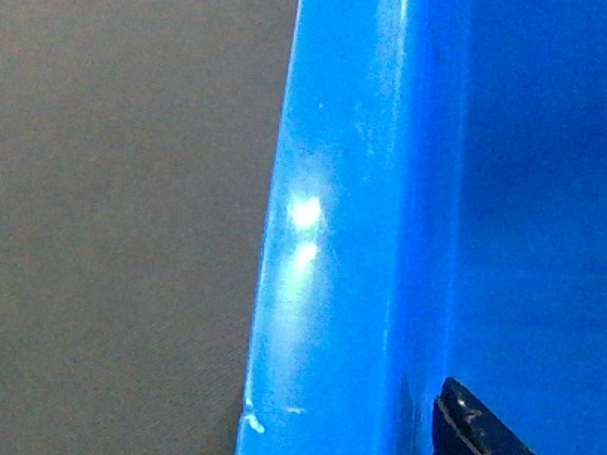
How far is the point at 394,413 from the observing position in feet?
0.23

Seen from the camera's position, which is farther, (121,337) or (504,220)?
(121,337)

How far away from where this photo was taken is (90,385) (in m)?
0.33

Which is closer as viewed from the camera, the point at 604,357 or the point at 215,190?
the point at 604,357

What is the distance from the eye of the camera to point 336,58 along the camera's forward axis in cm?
7.6

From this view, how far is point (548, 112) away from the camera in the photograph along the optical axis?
237 millimetres

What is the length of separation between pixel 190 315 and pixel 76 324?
7.2 centimetres

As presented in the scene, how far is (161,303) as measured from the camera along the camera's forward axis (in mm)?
359

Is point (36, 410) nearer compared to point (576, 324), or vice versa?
point (576, 324)

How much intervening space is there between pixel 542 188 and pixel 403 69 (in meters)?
0.17

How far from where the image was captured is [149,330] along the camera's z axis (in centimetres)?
34.9

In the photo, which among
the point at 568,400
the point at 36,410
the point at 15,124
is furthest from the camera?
the point at 15,124

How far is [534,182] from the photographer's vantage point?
22.8 centimetres

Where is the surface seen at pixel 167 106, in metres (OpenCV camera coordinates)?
(-0.101, -0.090, 0.457)

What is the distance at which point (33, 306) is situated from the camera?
1.225 feet

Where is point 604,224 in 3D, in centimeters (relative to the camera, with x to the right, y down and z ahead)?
(10.9, -0.1, 21.8)

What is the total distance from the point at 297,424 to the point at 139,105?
434 mm

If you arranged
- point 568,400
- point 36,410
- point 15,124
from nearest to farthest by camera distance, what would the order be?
point 568,400
point 36,410
point 15,124

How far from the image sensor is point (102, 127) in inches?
18.03

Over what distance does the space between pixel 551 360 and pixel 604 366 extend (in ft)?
0.06

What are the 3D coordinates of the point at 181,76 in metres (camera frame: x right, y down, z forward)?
(-0.094, -0.115, 0.472)

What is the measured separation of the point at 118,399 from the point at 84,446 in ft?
0.10

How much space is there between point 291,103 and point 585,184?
18.3cm
